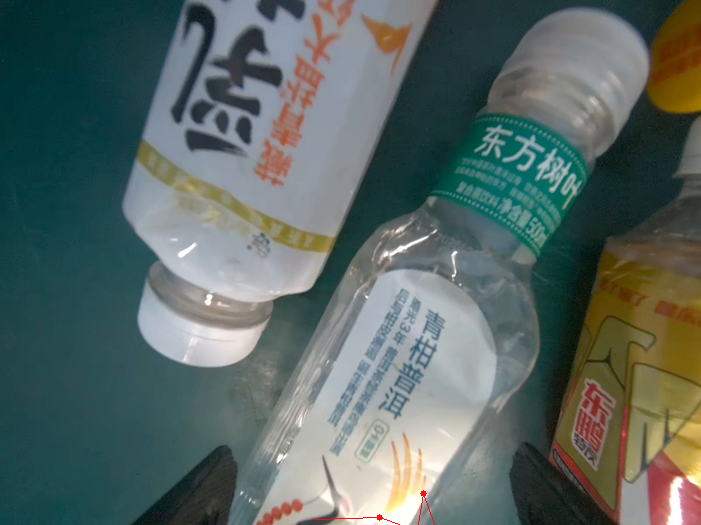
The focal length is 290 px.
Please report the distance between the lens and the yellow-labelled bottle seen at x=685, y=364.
approx. 9.5cm

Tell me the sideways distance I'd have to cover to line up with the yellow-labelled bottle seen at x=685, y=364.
10.2cm to the right

